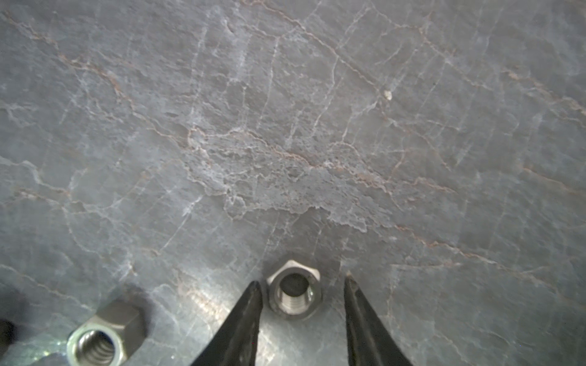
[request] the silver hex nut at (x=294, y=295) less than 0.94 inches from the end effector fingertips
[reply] Yes.
